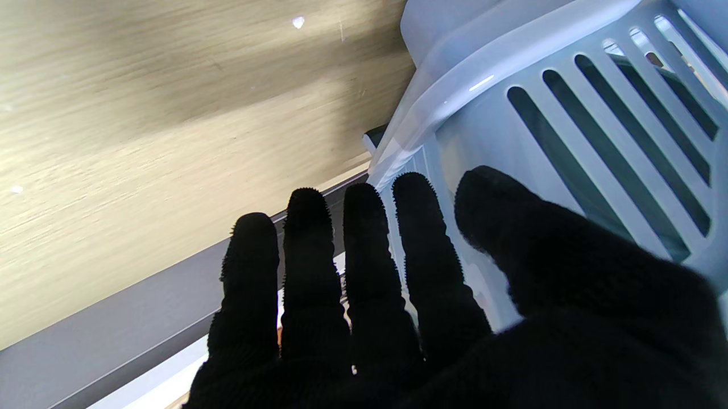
Q1. How far from the camera would you say the surface at (435, 63) is (centimeters)? Leave out the unit.
A1. 15.3

Q2. Need to know the nearer one: the surface at (82, 146) or the surface at (20, 351).
A2. surface at (82, 146)

Q3. What is the distance between the camera and the surface at (193, 74) (centimeters)? Leave out the unit.
A3. 13.9

Q4. Of the two, the surface at (26, 347) and the surface at (358, 22), which is closest to the camera?
A4. surface at (358, 22)

Q5. what is distance of the surface at (281, 205) to the camera
In centimeters, please. Leave out the unit.
A5. 44.8

